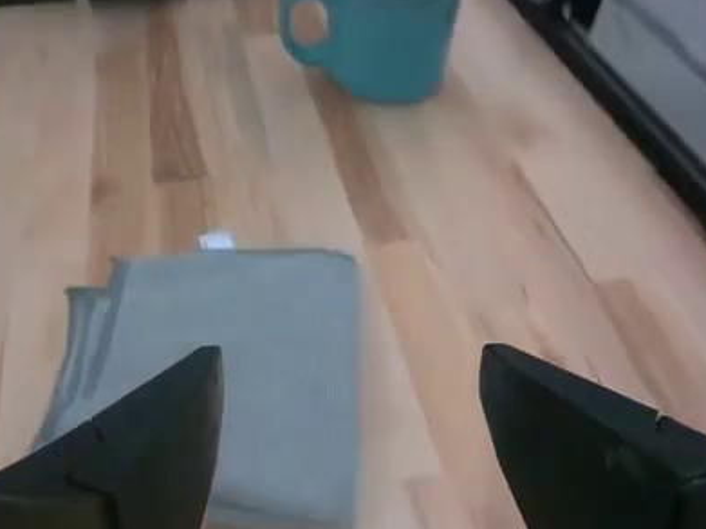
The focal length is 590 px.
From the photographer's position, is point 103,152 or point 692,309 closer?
point 692,309

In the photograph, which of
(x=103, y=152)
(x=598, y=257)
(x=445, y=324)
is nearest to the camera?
(x=445, y=324)

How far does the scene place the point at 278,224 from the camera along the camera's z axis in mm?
390

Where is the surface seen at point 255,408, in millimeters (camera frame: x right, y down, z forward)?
(-48, 71, 285)

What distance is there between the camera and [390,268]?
0.373 m

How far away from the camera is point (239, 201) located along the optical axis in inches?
15.77

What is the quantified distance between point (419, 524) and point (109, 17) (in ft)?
1.716

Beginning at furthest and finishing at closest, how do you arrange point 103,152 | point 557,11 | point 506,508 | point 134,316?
point 557,11
point 103,152
point 134,316
point 506,508

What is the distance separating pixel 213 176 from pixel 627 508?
38.0 cm

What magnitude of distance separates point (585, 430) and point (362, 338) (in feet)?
0.867

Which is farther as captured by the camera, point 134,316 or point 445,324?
point 445,324

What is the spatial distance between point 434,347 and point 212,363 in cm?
25.3

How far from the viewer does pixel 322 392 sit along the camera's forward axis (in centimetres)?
29.6

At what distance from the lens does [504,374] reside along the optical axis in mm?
97

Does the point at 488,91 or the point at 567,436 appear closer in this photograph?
the point at 567,436

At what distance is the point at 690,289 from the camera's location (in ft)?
1.244

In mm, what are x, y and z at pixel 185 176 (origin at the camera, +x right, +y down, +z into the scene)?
(-121, -64, 413)

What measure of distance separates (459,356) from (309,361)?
8.7cm

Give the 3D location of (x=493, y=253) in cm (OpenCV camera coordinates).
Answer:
(8.9, -0.7, 38.6)

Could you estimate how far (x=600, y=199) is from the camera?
42.5 cm

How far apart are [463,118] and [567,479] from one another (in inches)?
16.68

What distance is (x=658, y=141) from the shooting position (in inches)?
17.66

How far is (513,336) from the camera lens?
0.347 m
